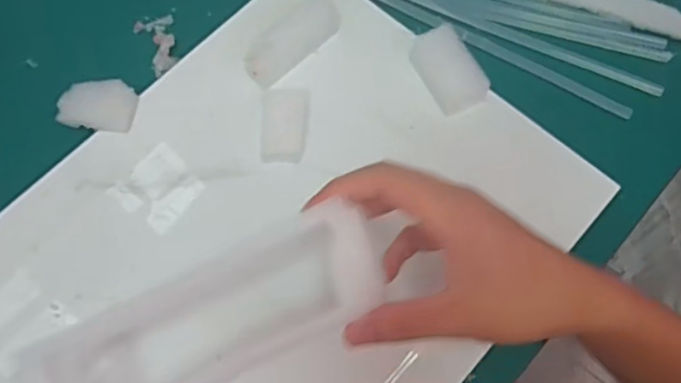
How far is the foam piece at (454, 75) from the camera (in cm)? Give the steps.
Edge pixels: (424, 33), (472, 107)
Physical size ~ 6.2 cm
Apparent size = sqrt((472 - 424)**2 + (107 - 33)**2) = 88 px
Focal length ~ 610 px
Depth = focal length * physical size / apparent size = 610 * 6.2 / 88 = 43.0 cm
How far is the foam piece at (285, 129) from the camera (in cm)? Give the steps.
Edge pixels: (286, 87), (283, 162)
Physical size ~ 5.2 cm
Apparent size = sqrt((286 - 283)**2 + (162 - 87)**2) = 75 px
Depth = focal length * physical size / apparent size = 610 * 5.2 / 75 = 42.3 cm
